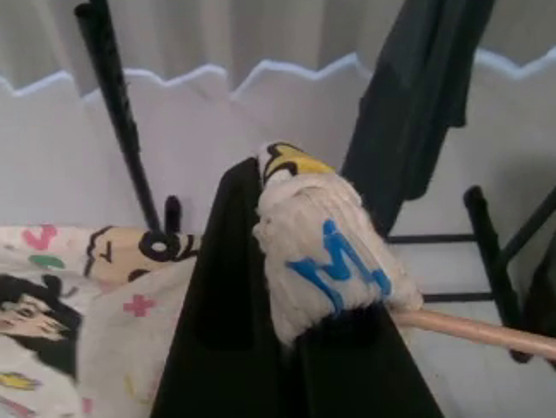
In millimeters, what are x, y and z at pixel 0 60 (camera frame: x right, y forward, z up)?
(-731, 1375, 391)

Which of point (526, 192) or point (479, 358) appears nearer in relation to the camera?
point (479, 358)

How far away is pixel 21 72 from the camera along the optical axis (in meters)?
1.426

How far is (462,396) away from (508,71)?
3.035ft

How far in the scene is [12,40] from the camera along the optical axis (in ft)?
4.401

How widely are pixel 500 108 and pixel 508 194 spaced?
0.269 m

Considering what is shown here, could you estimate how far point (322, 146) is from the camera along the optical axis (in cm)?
143.4

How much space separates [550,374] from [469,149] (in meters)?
0.562

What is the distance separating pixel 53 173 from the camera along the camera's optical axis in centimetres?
133.7

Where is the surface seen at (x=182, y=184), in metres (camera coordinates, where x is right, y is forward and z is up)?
(-0.239, 1.354, 0.061)

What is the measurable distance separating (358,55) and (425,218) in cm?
49.4

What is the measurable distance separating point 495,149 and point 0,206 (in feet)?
4.079

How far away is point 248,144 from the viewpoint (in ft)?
4.665

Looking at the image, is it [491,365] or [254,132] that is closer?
[491,365]

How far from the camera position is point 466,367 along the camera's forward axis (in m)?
1.177

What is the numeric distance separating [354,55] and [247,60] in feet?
0.987

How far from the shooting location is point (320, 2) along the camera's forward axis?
1319 mm

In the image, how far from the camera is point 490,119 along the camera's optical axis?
1.520 m

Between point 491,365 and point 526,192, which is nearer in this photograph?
point 491,365

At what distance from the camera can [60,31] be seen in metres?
1.325

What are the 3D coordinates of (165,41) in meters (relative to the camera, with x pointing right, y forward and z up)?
(-0.295, 1.407, 0.434)
